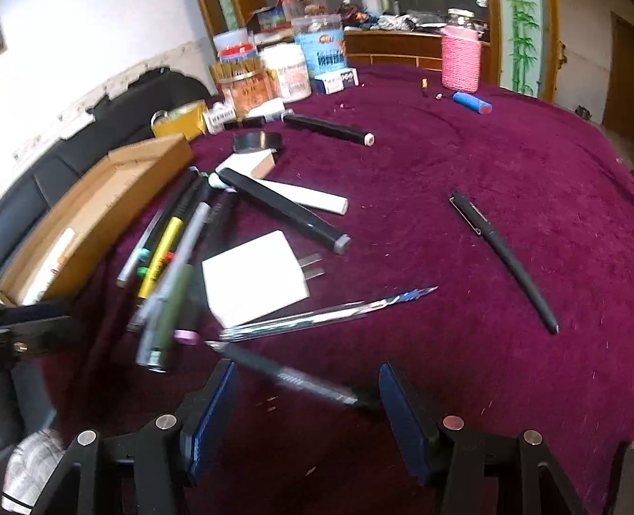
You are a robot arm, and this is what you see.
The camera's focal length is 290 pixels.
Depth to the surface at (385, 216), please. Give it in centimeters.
22.5 centimeters.
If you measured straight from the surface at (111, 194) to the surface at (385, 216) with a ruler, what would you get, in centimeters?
38.5 centimeters.
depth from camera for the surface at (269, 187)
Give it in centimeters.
24.7 centimeters.
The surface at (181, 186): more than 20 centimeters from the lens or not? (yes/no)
Yes.
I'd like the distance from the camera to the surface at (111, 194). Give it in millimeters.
345 millimeters.
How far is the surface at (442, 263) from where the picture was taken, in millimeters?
185 millimeters.
